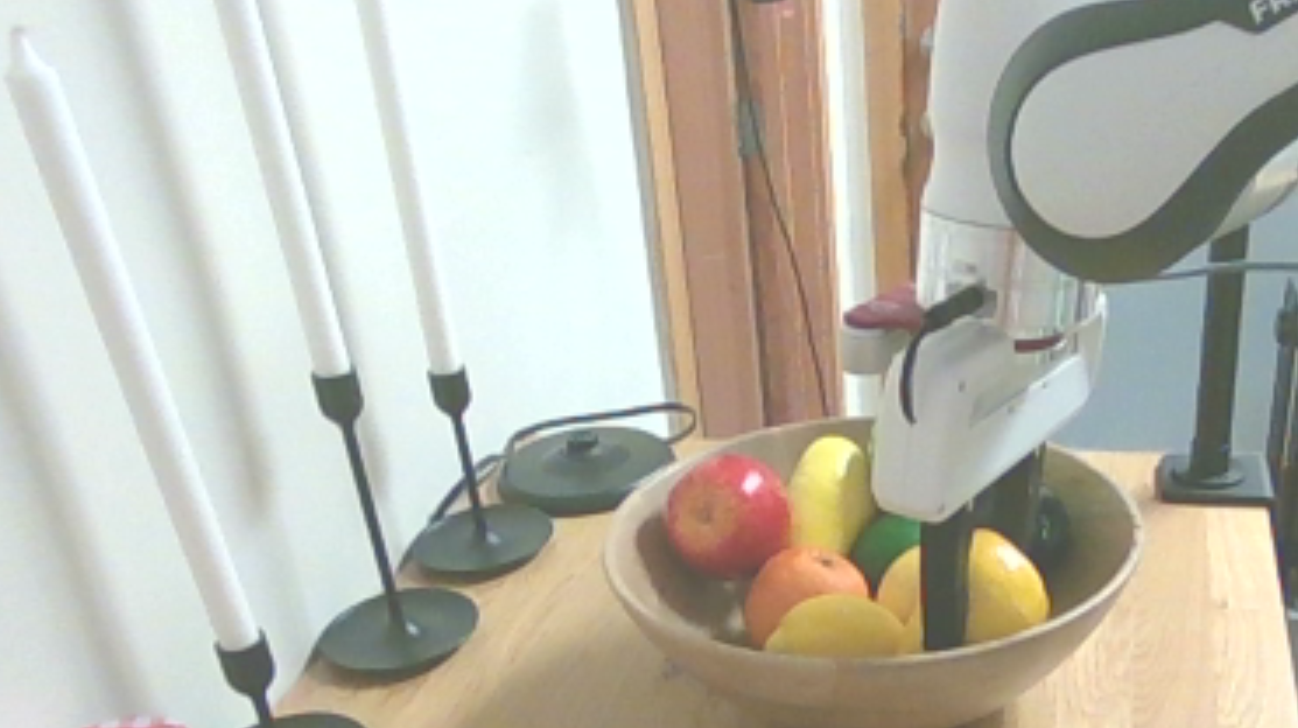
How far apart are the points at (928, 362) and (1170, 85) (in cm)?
16.7
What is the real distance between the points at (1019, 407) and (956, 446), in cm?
7.3
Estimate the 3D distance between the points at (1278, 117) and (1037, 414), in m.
0.251
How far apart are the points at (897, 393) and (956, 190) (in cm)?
9.6
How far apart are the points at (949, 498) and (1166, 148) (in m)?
0.196
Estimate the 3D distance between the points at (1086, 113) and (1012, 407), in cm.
20.1
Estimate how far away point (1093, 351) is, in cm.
74.6
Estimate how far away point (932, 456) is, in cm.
60.7
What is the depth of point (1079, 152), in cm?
48.6
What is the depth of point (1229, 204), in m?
0.485
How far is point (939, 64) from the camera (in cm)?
60.6
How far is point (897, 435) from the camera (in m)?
0.613
